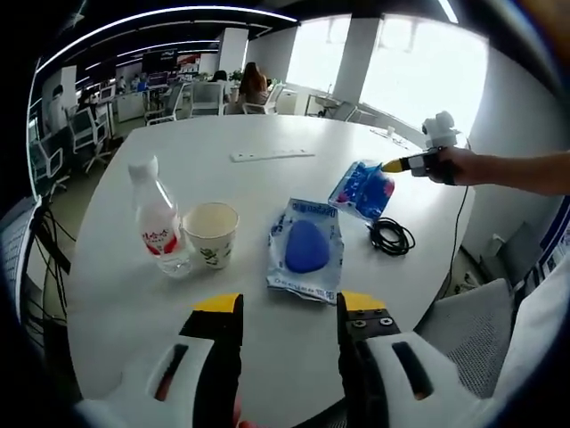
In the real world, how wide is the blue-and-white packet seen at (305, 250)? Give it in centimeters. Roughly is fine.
12 centimeters
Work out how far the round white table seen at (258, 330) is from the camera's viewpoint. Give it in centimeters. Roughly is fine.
20 centimeters
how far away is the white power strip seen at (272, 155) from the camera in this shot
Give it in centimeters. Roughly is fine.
57 centimeters
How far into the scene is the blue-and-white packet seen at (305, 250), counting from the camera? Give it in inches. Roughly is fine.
12 inches
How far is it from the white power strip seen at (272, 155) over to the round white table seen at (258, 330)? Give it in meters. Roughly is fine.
0.49 meters
